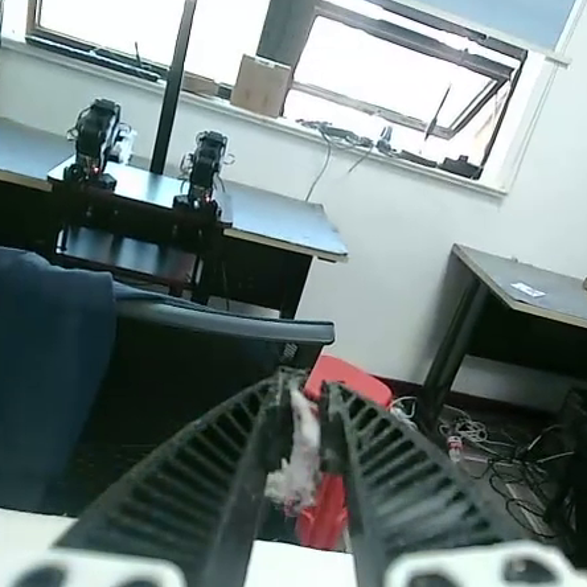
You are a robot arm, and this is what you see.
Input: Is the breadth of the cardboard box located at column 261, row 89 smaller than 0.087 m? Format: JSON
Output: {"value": false}
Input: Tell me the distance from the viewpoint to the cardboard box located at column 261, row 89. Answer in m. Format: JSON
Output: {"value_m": 1.98}
